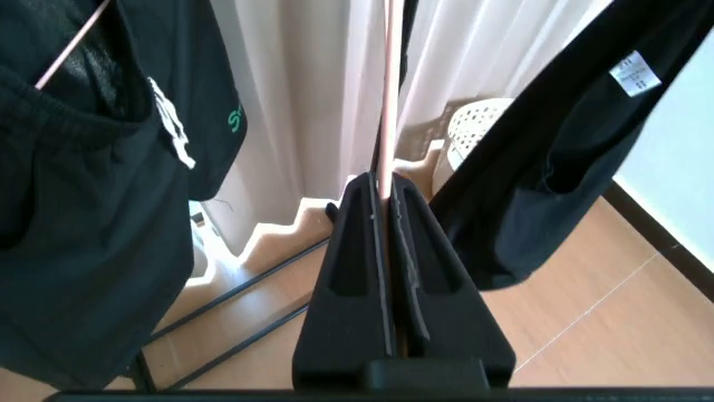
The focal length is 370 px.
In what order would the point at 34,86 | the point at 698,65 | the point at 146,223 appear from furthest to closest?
the point at 698,65
the point at 146,223
the point at 34,86

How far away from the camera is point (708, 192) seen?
1111 mm

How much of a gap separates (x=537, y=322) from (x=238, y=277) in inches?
38.85

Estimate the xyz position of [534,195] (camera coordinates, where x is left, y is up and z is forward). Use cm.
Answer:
(-23.2, 0.5, 46.0)

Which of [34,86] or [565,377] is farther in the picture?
[565,377]

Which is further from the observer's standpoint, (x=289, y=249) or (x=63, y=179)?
(x=289, y=249)

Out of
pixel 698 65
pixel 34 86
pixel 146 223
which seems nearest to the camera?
pixel 34 86

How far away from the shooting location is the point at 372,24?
2.433 ft

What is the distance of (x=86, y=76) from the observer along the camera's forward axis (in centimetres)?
31.2

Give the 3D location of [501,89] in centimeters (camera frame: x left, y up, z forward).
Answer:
(-52.1, 38.6, 127.0)

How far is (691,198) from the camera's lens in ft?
3.806

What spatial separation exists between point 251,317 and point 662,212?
143.9 centimetres

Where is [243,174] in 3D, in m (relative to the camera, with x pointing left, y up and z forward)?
(0.277, 0.065, 0.927)

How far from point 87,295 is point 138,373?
2.686 ft

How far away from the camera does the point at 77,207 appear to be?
1.062ft

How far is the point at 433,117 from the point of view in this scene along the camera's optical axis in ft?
4.031

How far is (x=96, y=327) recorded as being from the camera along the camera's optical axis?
1.366ft

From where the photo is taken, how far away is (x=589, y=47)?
1.175ft

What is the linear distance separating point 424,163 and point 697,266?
0.985 metres

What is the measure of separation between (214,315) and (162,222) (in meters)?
0.807

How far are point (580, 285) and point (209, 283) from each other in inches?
49.42

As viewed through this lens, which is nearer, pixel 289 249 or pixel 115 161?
pixel 115 161

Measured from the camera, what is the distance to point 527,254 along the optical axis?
529 millimetres
